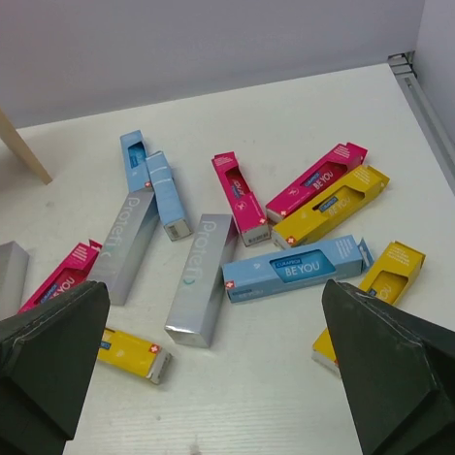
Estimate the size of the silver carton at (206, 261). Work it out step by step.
Real size ≈ 16.9 cm
Opposite edges: (185, 344), (219, 214)
Apparent size = sqrt((219 - 185)^2 + (344 - 214)^2) = 134 px
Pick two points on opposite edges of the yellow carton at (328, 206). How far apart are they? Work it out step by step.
Real size ≈ 4.5 cm
Opposite edges: (320, 194), (340, 222)
Apparent size = sqrt((340 - 320)^2 + (222 - 194)^2) = 34 px
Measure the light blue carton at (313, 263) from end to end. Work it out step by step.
Real size ≈ 17.1 cm
Opposite edges: (225, 283), (368, 251)
Apparent size = sqrt((368 - 225)^2 + (283 - 251)^2) = 147 px
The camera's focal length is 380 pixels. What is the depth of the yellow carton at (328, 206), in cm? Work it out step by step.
Distance from the camera = focal length * real size / apparent size = 380 * 4.5 / 34 = 50.3 cm
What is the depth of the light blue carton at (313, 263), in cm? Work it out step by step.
Distance from the camera = focal length * real size / apparent size = 380 * 17.1 / 147 = 44.2 cm
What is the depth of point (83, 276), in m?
0.52
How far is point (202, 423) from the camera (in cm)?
38.4
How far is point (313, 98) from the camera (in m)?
0.68
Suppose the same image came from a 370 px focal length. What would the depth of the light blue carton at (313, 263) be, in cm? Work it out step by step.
Distance from the camera = focal length * real size / apparent size = 370 * 17.1 / 147 = 43.0 cm
